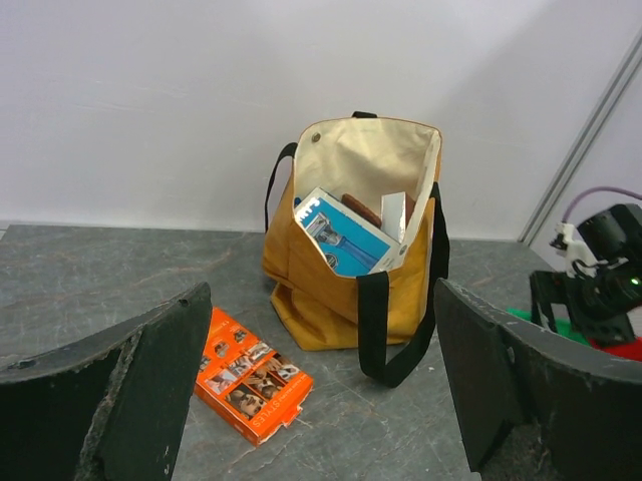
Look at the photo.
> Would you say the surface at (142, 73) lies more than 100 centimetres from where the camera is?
No
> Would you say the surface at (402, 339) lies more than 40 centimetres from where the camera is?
Yes
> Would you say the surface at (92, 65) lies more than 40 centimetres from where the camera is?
Yes
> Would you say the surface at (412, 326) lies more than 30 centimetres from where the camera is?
Yes
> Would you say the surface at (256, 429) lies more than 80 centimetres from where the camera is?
No
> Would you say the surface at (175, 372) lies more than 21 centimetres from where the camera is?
No
